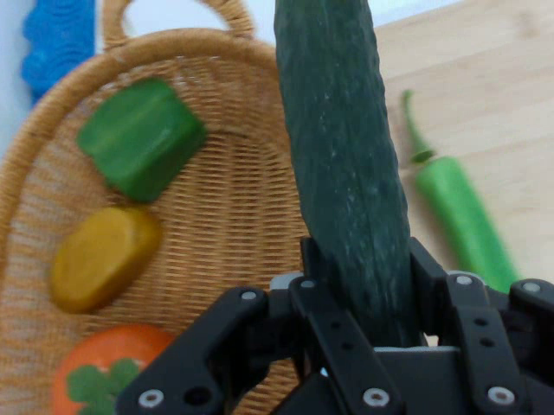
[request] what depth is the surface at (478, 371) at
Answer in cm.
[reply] Roughly 9.9 centimetres
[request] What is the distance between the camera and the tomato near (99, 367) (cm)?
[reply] Roughly 32.3 centimetres
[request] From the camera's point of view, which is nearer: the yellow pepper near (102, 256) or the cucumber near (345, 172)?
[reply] The cucumber
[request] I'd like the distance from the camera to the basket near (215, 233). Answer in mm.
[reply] Roughly 385 millimetres
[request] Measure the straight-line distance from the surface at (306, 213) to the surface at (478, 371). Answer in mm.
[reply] Roughly 83 millimetres
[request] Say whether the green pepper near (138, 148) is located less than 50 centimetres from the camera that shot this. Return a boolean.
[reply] True
